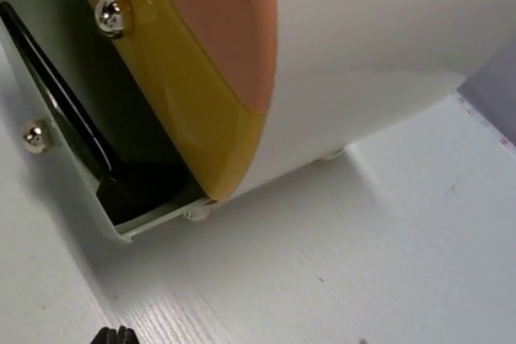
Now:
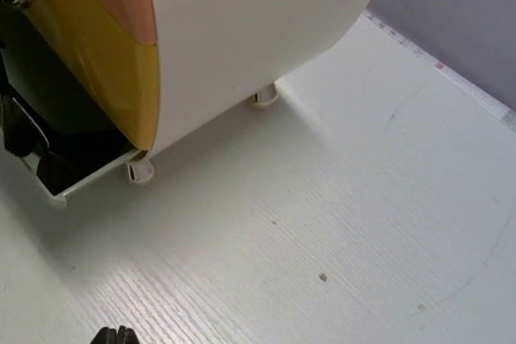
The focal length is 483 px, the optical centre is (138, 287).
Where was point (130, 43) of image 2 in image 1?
[235, 106]
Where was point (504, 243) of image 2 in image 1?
out of view
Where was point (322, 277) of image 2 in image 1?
[362, 342]
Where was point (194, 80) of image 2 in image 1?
[285, 145]
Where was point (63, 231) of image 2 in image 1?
[109, 257]
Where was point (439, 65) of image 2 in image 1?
[503, 141]
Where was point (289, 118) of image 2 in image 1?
[349, 174]
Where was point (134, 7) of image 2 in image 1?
[251, 76]
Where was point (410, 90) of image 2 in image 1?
[473, 163]
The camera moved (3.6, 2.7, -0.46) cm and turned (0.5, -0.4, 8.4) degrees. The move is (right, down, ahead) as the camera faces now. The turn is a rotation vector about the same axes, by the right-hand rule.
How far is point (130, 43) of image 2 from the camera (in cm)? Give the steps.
Same point in image 1: (235, 106)
Lens distortion: small
With the camera's turn undone = (235, 106) rotated by (-0.5, 0.4, -8.4) degrees = (211, 98)
Parallax in x = 211 - 130 = 81 px
Pixels from centre = 211 - 138 = 73 px
Depth = (focal length × move right - pixels from centre × move ahead) / parallax = (483 × 3.6 - 73 × (-0.46)) / 81 = (1738.8 - (-33.58)) / 81 = 1772.38 / 81 = 21.9 cm
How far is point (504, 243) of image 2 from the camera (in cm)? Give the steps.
Same point in image 1: out of view, so can't triangulate
Estimated depth ≈ 36.7 cm
